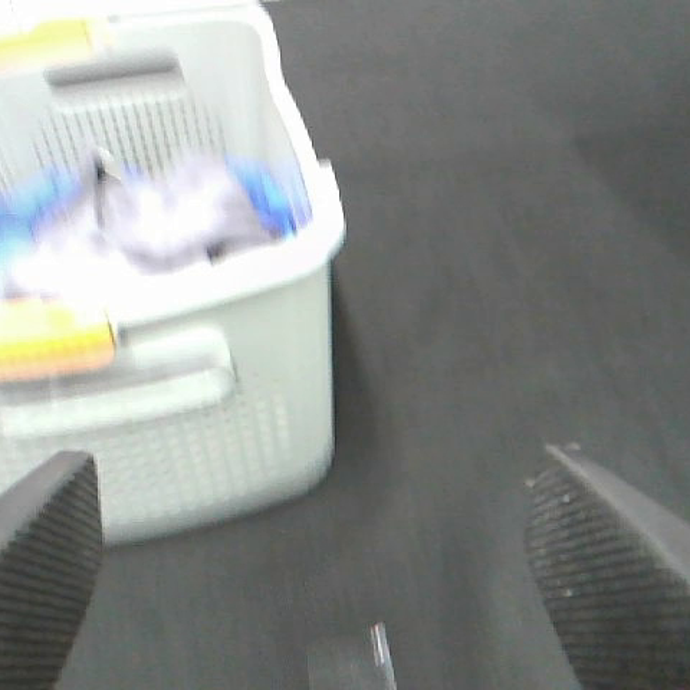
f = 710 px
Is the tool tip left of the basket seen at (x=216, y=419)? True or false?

False

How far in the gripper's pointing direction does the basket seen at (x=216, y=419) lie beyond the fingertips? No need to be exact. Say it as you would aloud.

Two hundred forty-one millimetres

